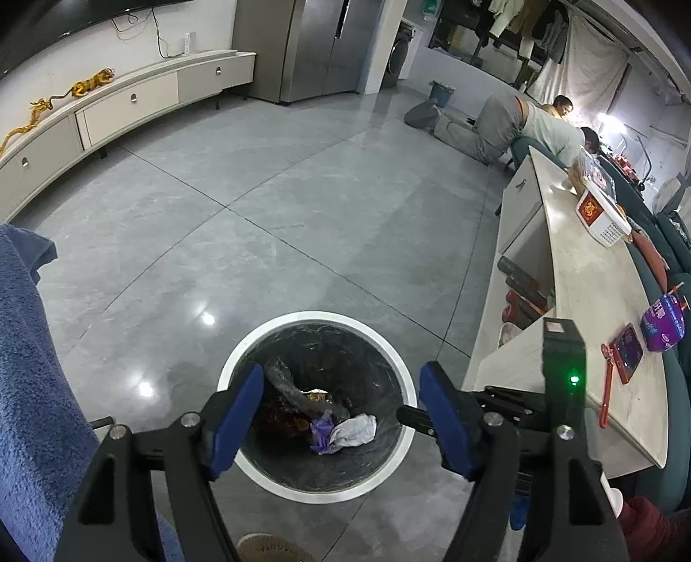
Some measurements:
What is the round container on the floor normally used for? It is normally used for holding trash.
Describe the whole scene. A gripper with blue pads is held above a round, white-rimmed bin on a shiny grey tiled floor. A long low cabinet runs along the left, and a pale table with various items on it stands at the right beside a dark green sofa. In the background, a person is kneeling and leaning on the sofa, with another person's head visible beyond and clothes hanging near a window.
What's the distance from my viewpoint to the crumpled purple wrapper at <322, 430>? 38.4 cm, roughly.
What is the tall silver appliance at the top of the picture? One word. Refrigerator
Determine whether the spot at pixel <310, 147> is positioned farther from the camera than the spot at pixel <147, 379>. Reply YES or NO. YES
